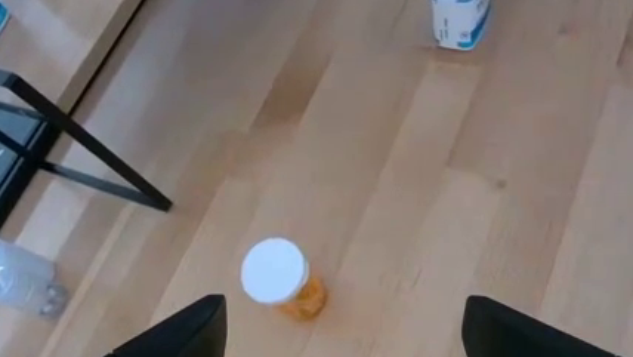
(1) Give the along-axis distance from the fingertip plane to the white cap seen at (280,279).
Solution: 7.4 inches
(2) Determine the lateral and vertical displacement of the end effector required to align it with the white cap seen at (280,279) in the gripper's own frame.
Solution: 0.9 inches left, then 2.9 inches down
